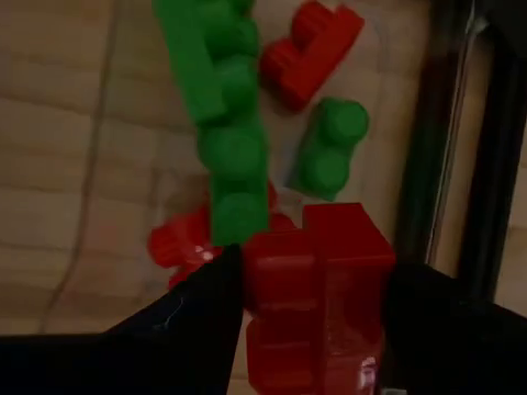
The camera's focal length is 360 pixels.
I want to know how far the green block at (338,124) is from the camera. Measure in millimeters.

211 mm.

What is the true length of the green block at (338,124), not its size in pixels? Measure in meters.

0.061 m.

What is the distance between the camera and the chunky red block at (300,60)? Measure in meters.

0.213 m.

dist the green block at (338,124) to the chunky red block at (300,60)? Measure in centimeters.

4.5 cm.

